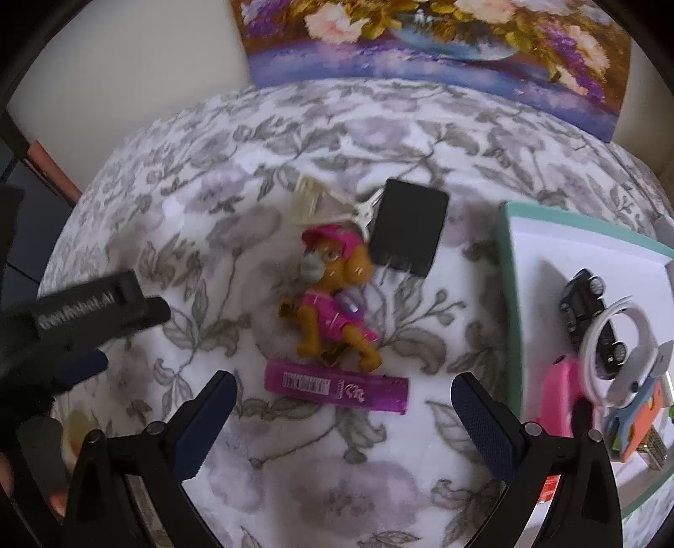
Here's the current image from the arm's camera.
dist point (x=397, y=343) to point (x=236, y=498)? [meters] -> 0.145 meters
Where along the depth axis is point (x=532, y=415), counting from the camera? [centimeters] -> 11.0 centimeters
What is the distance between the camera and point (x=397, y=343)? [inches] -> 5.6 inches
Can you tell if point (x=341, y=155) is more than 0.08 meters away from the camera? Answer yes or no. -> yes
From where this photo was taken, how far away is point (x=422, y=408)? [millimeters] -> 128 millimeters
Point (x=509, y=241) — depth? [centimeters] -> 12.3 centimeters
